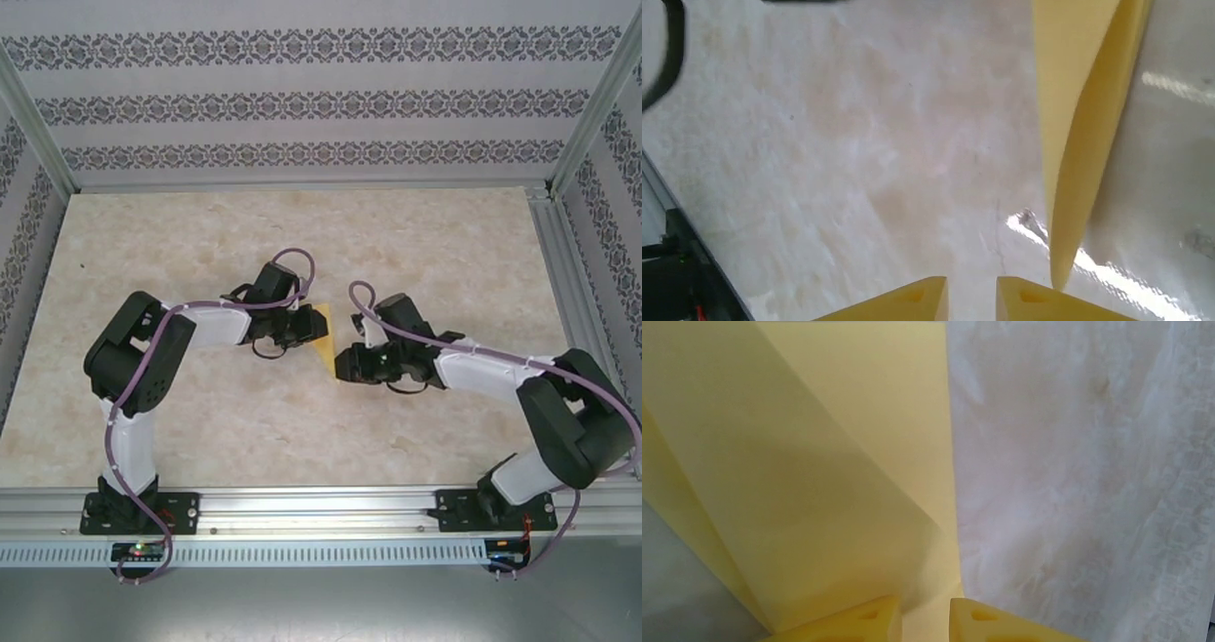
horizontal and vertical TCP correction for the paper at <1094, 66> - 3.5 cm to the right, 4.1 cm up
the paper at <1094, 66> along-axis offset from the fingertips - 4.6 cm
